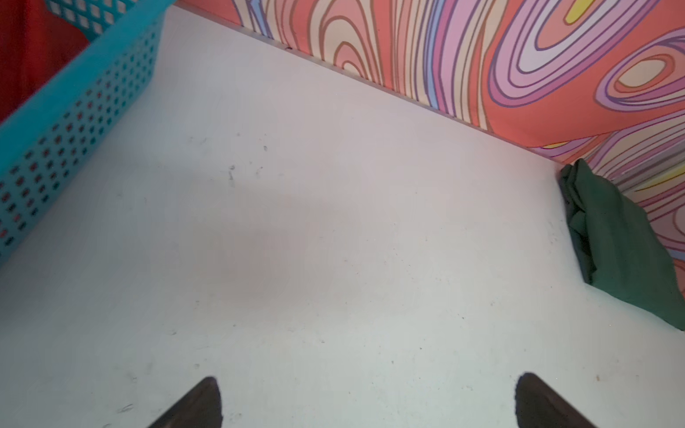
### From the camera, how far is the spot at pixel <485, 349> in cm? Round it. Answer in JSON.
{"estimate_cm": 32}

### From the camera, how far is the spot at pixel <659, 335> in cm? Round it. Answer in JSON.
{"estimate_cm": 46}

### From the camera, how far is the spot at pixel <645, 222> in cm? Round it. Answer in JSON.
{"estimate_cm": 55}

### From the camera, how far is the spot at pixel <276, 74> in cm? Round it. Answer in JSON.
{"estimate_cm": 39}

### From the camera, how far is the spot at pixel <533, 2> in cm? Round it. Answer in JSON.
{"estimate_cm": 40}

